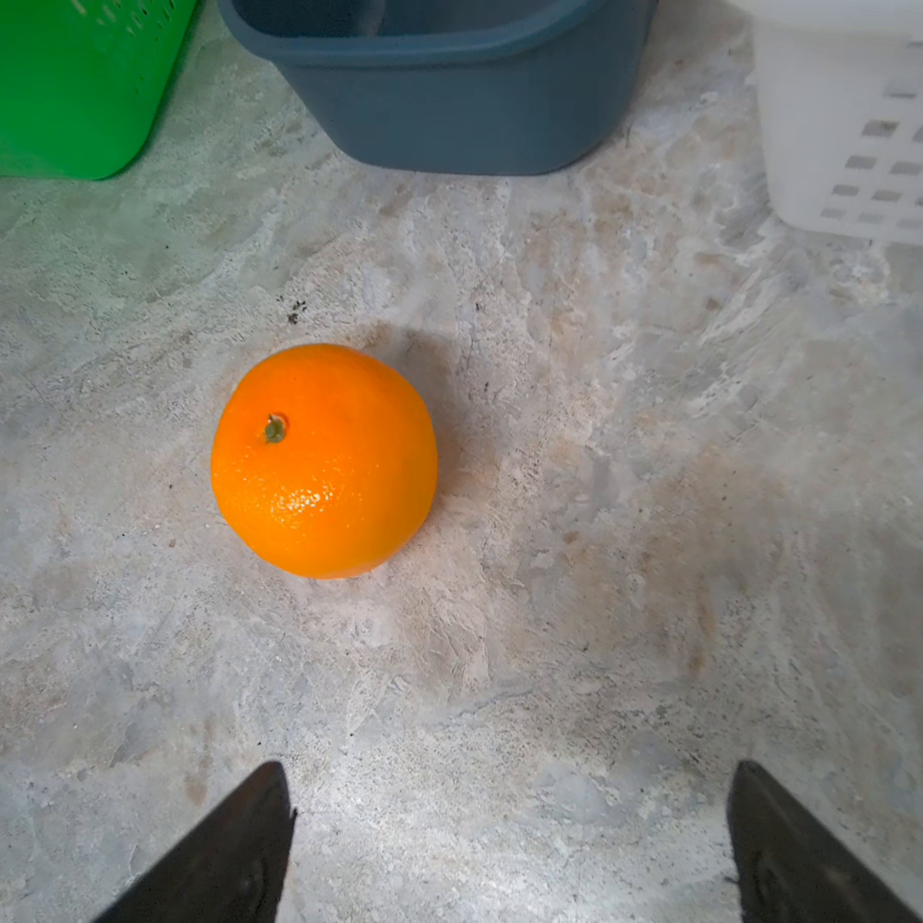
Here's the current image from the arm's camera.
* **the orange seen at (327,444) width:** 7.5 cm
